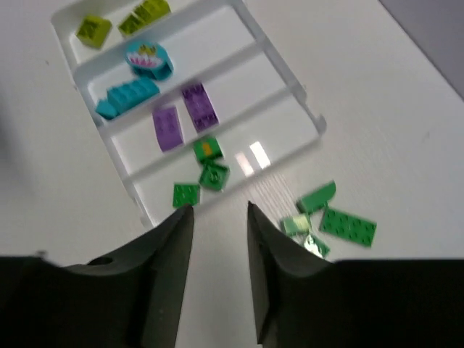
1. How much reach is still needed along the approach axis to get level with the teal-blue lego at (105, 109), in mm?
235 mm
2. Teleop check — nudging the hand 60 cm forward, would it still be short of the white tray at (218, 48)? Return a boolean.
false
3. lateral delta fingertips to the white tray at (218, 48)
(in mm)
left 17 mm
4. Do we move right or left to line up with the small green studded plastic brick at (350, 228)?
right
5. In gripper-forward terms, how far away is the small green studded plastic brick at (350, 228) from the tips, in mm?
92 mm
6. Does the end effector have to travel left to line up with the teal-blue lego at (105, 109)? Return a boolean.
true
